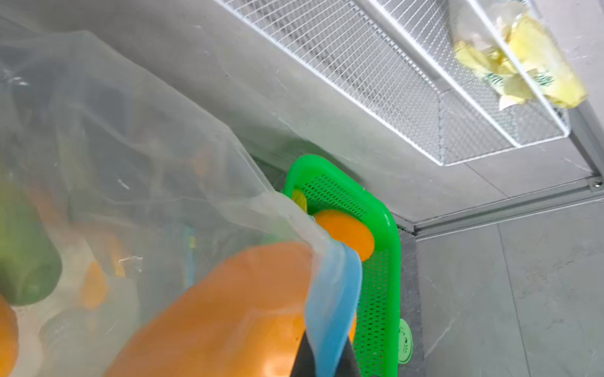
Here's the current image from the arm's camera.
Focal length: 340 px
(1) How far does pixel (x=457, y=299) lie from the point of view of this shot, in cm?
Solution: about 79.7cm
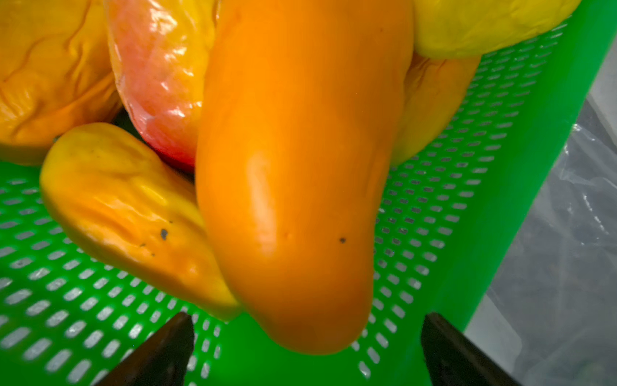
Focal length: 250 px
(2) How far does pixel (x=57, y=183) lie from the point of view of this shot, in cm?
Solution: about 10.5cm
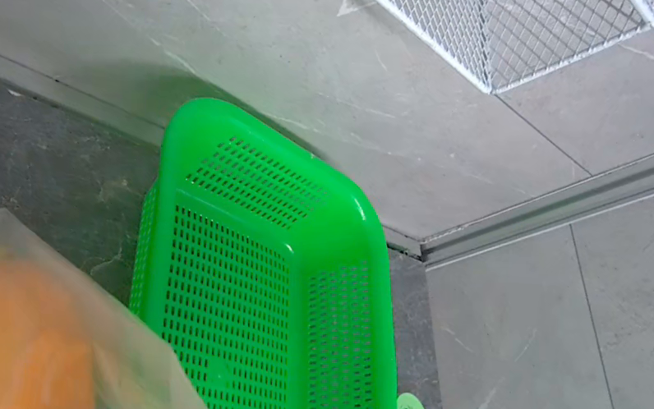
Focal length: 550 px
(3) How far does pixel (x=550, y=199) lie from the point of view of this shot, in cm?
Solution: about 77.8cm
